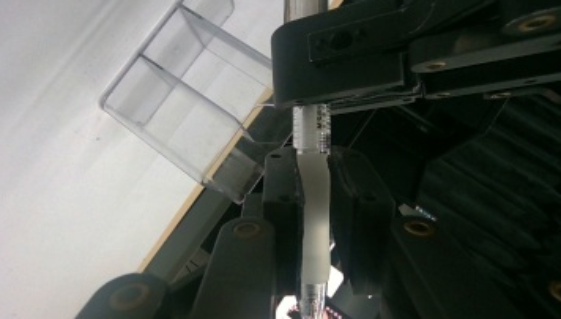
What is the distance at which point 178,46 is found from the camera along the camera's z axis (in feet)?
0.705

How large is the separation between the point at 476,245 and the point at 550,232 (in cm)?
57.3

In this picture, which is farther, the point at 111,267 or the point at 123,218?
the point at 111,267

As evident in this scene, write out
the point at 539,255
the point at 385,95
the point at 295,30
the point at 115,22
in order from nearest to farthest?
the point at 295,30 → the point at 385,95 → the point at 115,22 → the point at 539,255

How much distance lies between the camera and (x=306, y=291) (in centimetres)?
9.1

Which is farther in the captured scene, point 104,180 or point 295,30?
point 104,180

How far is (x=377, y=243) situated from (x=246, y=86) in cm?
14.9

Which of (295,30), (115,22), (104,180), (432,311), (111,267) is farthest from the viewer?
(111,267)

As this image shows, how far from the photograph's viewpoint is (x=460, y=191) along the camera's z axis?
2.952 meters

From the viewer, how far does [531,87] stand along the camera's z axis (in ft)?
0.367

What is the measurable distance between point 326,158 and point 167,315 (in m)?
0.052

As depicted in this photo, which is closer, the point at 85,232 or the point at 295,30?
the point at 295,30

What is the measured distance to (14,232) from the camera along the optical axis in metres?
0.219

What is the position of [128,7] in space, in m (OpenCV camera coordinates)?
(-0.086, -0.086, 0.192)

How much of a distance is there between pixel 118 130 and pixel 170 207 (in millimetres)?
183

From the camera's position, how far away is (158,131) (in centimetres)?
20.6

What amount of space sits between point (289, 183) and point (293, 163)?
0.011 metres

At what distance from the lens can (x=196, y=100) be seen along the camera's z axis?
0.676 feet

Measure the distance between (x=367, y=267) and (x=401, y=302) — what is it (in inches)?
0.52

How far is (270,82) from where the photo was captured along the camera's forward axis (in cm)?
20.3

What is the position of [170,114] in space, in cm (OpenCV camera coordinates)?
(-6.6, -2.7, 20.6)

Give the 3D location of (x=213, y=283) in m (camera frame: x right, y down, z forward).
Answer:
(-0.011, 0.020, 0.056)

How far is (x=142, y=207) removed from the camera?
350 mm
